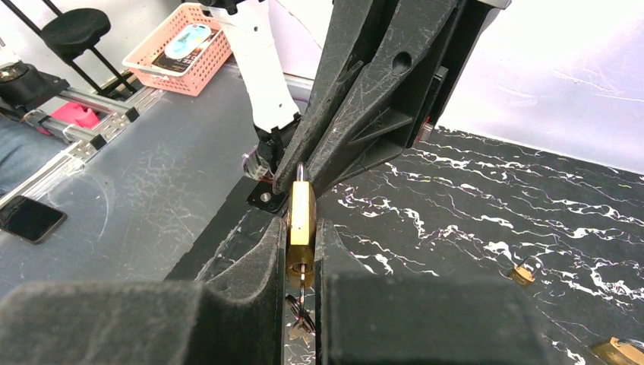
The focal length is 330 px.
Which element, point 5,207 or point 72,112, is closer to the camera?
point 5,207

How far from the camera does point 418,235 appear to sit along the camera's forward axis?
1.855ft

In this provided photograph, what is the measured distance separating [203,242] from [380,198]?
0.33 metres

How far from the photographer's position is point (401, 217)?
591 mm

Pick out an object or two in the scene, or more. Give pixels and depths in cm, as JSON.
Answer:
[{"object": "key", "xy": [301, 276], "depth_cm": 12.2}]

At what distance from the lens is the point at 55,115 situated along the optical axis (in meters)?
0.86

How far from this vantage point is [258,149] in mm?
597

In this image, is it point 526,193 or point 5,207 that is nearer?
point 526,193

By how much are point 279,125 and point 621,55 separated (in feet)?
1.86

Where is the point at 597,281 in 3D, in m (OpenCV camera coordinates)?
(0.416, 0.145, 0.493)

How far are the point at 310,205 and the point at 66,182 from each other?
0.81 m

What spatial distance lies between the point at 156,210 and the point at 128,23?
6.906 ft

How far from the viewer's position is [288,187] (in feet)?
0.53

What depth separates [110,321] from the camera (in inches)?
1.22

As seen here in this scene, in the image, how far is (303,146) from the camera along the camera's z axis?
157 mm

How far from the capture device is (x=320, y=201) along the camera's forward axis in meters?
0.63

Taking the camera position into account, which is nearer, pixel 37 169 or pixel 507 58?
pixel 507 58

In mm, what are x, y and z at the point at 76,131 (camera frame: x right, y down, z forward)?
(-593, -130, 784)
